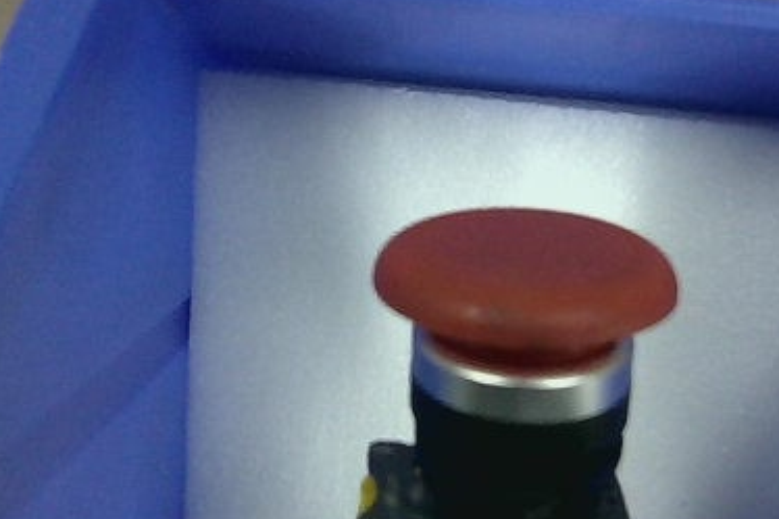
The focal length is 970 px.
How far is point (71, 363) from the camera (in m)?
0.164
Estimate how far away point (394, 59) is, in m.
0.199
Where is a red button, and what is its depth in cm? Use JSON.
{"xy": [521, 290], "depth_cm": 12.9}
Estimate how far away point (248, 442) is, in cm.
23.0
